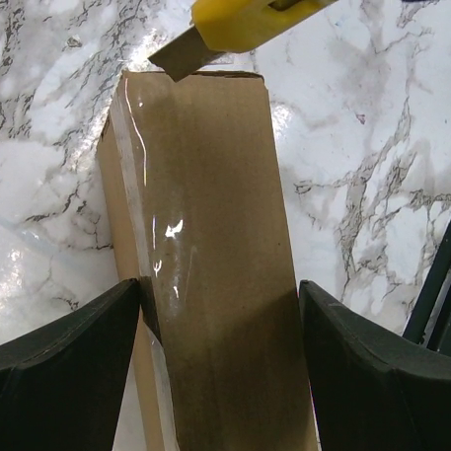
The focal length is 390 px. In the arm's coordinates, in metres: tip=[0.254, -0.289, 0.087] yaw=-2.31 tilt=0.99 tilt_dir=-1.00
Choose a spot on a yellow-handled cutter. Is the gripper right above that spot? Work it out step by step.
Yellow-handled cutter: at (228, 25)
Going straight down, the gripper lands at: (218, 290)
Offset right in the image ≈ -0.021 m, ignoring height (the point only appears right of the landing spot because of the viewpoint)
Offset up in the image ≈ 0.060 m
Image right, in the arm's axes = (cos(yaw), sin(yaw)) = (cos(-2.31), sin(-2.31)) = (-0.674, -0.739)
Image up, in the arm's axes = (-sin(yaw), cos(yaw)) = (0.739, -0.674)
Move = offset right · image right + offset up · image up = -0.021 · (-0.674, -0.739) + 0.060 · (0.739, -0.674) = (0.058, -0.025) m
New position = tip + move = (0.254, -0.289) + (0.058, -0.025) = (0.312, -0.314) m
Distance to move = √(0.058² + (-0.025)²) = 0.063 m
Lined up (within 0.02 m)? 0.063 ≥ 0.02, so no
